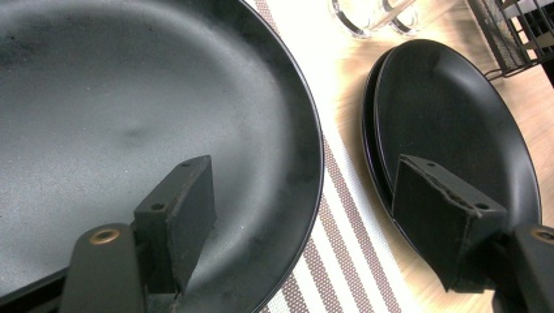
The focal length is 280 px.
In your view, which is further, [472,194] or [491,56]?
[491,56]

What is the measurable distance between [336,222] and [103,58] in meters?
0.175

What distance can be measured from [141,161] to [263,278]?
0.088 m

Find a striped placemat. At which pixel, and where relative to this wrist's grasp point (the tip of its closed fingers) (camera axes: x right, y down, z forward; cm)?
(346, 247), offset (3.9, 5.6, 8.4)

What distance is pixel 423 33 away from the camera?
32.7 centimetres

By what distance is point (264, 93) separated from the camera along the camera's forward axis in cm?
18.4

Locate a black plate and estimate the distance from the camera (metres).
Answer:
[130, 98], 0.156 metres

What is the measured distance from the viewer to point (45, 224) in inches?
4.96

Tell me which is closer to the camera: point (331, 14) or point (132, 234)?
point (132, 234)

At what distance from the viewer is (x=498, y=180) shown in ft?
0.899

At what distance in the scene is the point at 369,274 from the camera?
200 mm

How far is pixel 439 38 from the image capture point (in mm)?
341

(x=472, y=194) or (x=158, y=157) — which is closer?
(x=472, y=194)

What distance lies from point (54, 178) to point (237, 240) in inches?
3.65

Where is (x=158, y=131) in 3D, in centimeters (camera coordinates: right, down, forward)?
(-6.7, -1.5, 15.9)

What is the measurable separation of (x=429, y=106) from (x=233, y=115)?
7.46 inches

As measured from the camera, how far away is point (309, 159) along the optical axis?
0.568 ft

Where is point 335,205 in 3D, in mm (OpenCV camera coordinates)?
(41, 35, 203)

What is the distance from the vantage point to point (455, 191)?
0.074m
